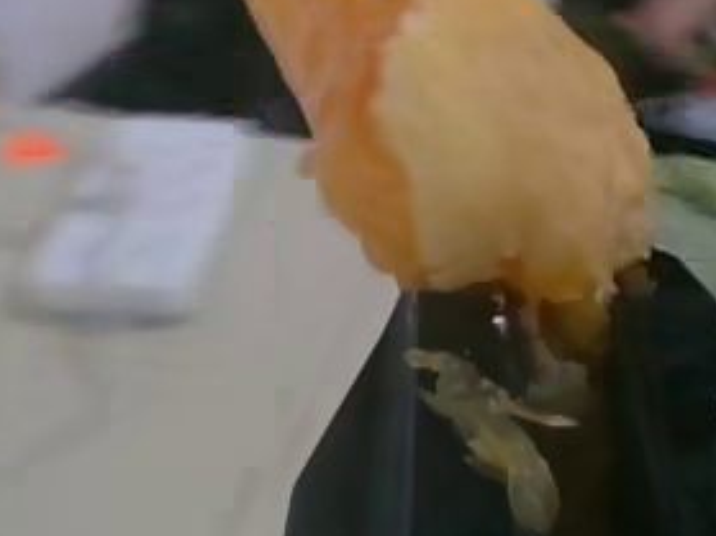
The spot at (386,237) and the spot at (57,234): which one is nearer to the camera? spot at (386,237)
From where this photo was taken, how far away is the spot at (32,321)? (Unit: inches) 21.9
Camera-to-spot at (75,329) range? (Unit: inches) 21.8
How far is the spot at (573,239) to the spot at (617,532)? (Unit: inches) 0.9
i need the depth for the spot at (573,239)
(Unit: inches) 3.1
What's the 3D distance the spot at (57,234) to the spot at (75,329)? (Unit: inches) 3.1
